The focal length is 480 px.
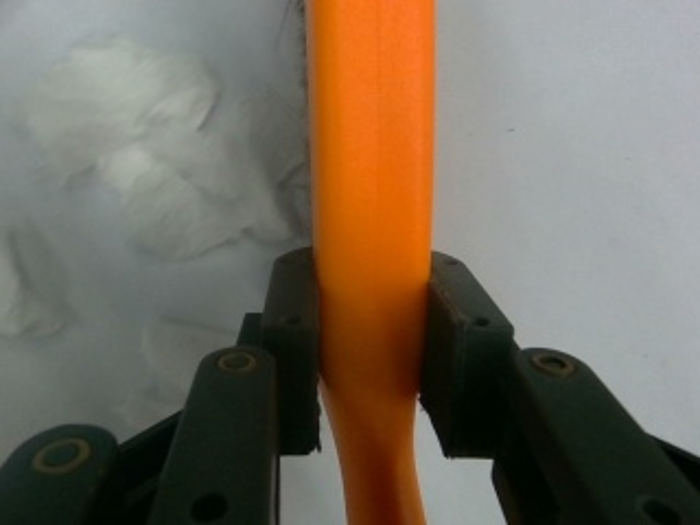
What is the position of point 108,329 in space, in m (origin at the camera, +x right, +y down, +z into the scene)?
(-0.073, 0.020, 0.140)

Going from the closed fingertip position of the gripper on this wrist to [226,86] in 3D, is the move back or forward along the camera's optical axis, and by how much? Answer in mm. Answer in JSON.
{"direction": "forward", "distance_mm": 31}

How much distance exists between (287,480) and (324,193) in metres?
0.113

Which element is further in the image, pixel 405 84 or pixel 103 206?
pixel 103 206

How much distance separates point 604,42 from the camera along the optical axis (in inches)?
7.16

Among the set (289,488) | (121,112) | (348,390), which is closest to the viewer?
(348,390)

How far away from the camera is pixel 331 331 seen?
9.1 centimetres

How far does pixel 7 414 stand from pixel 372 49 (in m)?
0.143

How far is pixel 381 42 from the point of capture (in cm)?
7.9

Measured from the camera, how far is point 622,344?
19.1 centimetres

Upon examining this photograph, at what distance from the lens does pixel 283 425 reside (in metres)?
0.078

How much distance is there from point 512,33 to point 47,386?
0.632 feet

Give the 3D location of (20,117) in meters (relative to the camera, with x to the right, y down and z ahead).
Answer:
(-0.095, -0.042, 0.131)

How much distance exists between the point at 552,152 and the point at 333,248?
0.125 m

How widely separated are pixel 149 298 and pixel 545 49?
0.532 ft

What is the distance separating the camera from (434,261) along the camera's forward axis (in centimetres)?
10.2

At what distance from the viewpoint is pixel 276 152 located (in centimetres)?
14.8

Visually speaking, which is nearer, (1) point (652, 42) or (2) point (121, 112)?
(2) point (121, 112)

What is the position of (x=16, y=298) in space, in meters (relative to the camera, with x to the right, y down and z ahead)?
(-0.094, 0.010, 0.127)

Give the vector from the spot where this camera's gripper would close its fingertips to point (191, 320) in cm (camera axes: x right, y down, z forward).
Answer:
(-5.2, 1.2, 3.3)

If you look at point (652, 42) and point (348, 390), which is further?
point (652, 42)

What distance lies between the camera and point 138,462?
0.206ft

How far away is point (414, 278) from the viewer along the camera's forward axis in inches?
3.50

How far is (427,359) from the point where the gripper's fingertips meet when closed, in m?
0.028

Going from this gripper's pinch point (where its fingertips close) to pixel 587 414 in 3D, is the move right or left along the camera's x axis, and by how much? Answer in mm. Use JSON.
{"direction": "right", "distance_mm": 28}

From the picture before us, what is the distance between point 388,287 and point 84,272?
0.100 meters

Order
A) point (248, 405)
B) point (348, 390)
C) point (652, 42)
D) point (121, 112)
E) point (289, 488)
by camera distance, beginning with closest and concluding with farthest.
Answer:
point (248, 405), point (348, 390), point (121, 112), point (289, 488), point (652, 42)
